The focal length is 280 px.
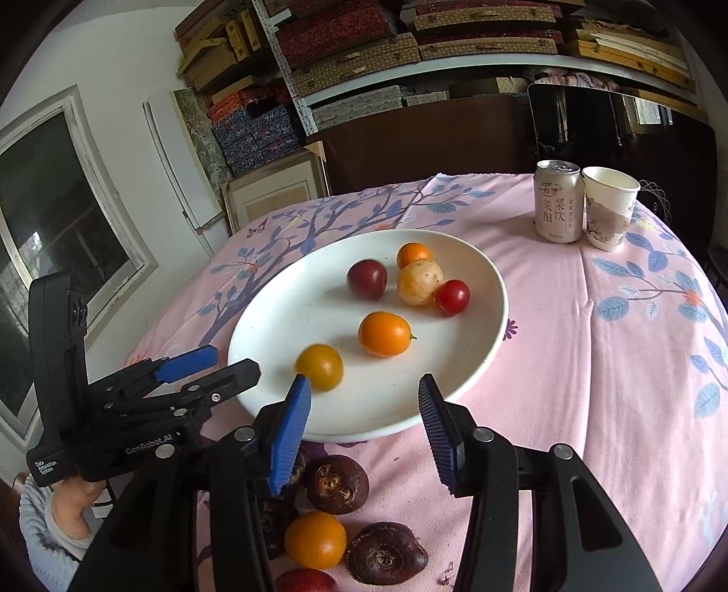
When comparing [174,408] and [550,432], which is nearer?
[174,408]

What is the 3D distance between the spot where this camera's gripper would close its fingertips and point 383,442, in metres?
0.076

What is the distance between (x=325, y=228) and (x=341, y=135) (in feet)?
2.623

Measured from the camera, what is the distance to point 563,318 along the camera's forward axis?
0.199 meters

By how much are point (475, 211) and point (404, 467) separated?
0.352m

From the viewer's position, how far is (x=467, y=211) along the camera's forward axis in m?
0.378

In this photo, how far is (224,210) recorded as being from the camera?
4.595 ft

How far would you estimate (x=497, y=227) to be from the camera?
327 millimetres

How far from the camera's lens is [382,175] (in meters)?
1.063

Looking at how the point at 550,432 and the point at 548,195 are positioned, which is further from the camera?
the point at 548,195

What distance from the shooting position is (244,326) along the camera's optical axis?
276mm

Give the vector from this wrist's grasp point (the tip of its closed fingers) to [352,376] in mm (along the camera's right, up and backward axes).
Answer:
(-12, -17, -94)

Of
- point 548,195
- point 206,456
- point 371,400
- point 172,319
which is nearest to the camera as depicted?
point 206,456

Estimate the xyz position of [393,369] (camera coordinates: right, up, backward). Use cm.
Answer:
(2.2, -4.6, -21.7)

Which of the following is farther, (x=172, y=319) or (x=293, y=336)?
(x=172, y=319)

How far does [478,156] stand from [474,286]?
0.907 meters

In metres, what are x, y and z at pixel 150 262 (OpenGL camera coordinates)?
(-1.071, 0.242, -1.080)

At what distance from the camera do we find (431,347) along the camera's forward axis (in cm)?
22.1

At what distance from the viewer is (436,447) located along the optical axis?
0.085 metres

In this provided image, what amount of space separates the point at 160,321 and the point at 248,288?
0.652ft

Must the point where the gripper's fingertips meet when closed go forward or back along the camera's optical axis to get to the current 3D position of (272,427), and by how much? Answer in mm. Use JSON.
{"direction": "back", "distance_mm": 48}

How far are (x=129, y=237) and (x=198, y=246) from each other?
1.331 ft

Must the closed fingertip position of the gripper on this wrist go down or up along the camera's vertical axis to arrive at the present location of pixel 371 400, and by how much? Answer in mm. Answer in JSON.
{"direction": "down", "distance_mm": 30}

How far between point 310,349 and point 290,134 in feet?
4.358

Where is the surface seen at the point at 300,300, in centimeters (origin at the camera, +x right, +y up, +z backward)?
(-7.6, 1.2, -32.0)

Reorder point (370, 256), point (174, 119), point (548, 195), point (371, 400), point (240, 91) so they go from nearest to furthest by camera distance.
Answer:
point (371, 400) → point (548, 195) → point (370, 256) → point (174, 119) → point (240, 91)

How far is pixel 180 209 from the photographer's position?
115.3 centimetres
